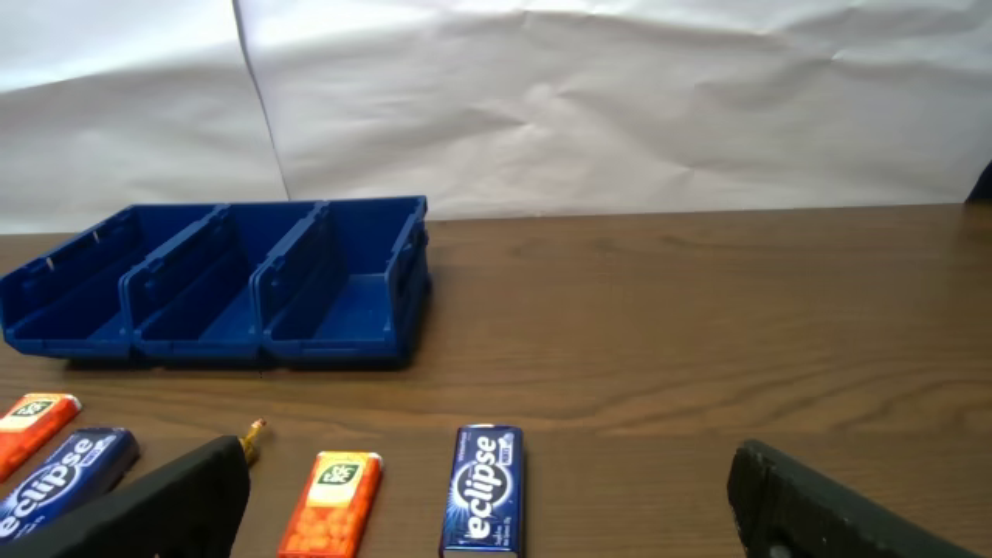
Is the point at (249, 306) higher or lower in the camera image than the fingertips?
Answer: Higher
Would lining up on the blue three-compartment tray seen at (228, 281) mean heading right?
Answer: No
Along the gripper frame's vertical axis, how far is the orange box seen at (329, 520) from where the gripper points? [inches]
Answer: Down by 6.1 inches
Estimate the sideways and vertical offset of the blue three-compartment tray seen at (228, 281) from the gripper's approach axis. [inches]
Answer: Left by 10.0 inches and down by 5.9 inches
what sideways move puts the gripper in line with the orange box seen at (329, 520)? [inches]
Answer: Left by 3.4 inches
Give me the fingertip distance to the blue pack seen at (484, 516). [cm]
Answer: 16.9 centimeters
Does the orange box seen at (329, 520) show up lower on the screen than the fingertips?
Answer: Yes
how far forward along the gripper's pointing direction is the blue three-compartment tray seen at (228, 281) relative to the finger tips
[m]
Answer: 0.340 meters
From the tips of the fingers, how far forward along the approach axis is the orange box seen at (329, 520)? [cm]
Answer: 9.6 centimeters
